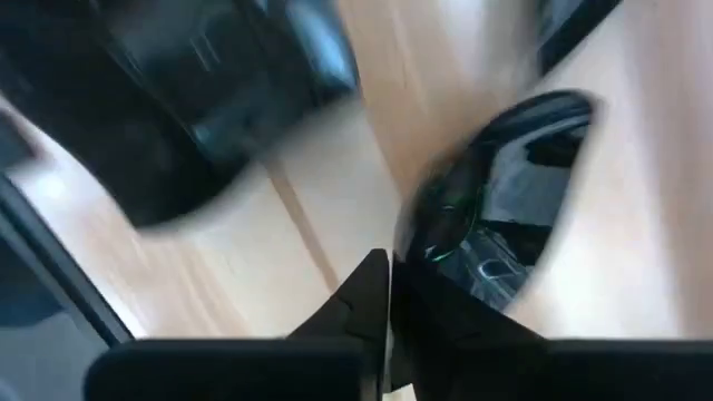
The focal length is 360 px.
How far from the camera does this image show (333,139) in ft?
0.454

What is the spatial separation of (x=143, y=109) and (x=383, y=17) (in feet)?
0.280

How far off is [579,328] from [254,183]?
0.152 meters

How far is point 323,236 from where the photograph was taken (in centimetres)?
15.2

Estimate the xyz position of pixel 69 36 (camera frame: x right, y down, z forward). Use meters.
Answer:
(-0.087, -0.051, 0.110)

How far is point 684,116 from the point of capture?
125 mm

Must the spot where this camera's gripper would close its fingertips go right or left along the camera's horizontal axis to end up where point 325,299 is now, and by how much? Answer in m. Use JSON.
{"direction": "left", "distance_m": 0.023}

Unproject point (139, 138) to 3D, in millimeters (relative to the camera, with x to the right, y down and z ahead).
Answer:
(-71, -21, 120)

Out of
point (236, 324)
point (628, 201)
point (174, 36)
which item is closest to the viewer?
point (174, 36)

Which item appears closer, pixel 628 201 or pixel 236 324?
pixel 628 201

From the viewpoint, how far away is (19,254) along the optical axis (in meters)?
0.166

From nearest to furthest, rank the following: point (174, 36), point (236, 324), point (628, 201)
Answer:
point (174, 36)
point (628, 201)
point (236, 324)

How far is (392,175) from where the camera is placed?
141 mm

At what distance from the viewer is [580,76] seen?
4.89 inches

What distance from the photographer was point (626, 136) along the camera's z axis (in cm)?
12.9

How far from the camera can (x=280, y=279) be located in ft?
0.527

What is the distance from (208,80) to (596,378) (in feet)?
0.396

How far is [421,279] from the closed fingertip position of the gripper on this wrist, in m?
0.026

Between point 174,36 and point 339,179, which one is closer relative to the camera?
point 174,36

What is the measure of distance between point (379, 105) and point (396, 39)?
0.023m

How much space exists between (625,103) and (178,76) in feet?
0.495

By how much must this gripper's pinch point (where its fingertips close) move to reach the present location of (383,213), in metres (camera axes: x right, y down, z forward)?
(0.001, -0.014, 0.037)

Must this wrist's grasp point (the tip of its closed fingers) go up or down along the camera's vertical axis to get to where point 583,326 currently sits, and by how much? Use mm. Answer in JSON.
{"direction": "down", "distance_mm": 35}

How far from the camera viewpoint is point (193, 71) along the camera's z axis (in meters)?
0.114

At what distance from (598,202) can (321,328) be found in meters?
0.126

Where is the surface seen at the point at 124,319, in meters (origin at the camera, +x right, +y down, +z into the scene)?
(-0.112, 0.057, 0.175)

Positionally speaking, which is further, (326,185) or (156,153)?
(326,185)
